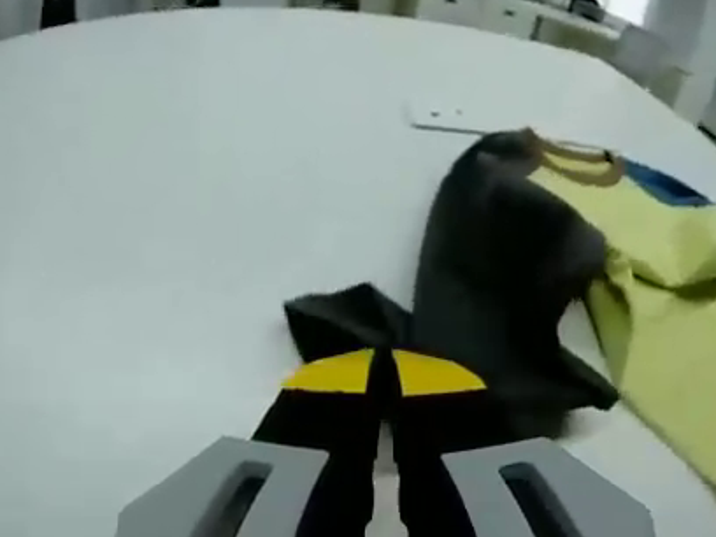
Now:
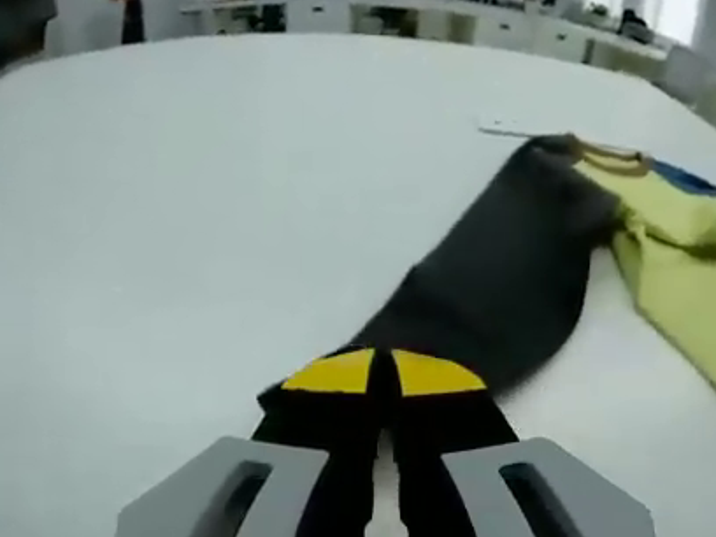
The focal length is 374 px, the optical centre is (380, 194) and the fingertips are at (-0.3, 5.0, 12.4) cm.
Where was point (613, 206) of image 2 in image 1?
[587, 235]
